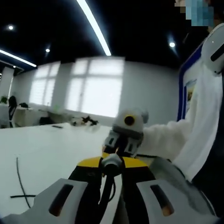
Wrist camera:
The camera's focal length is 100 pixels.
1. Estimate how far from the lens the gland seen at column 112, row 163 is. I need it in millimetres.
88mm
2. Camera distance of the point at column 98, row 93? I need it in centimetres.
245.5cm
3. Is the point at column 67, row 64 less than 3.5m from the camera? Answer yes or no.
Yes
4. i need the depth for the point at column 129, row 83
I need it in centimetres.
232.3cm
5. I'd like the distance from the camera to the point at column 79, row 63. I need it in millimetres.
2566mm
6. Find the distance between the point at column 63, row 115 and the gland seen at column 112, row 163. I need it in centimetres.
264.9cm
